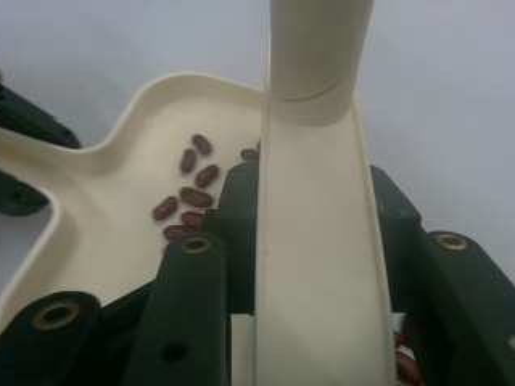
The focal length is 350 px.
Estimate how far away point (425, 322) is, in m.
0.07
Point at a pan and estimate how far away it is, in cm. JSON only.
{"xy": [98, 201], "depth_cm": 17.9}
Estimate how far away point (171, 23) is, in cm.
26.6
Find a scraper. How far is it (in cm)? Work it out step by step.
Location: (316, 242)
Edges: (258, 193), (374, 193)
Apparent size = 374 − 258 = 116 px
Actual size ≈ 2.7 cm
Depth = focal length × actual size / apparent size = 350 × 2.7 / 116 = 8.1 cm
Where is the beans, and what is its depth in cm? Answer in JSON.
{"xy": [195, 197], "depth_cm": 18.1}
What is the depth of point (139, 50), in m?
0.25
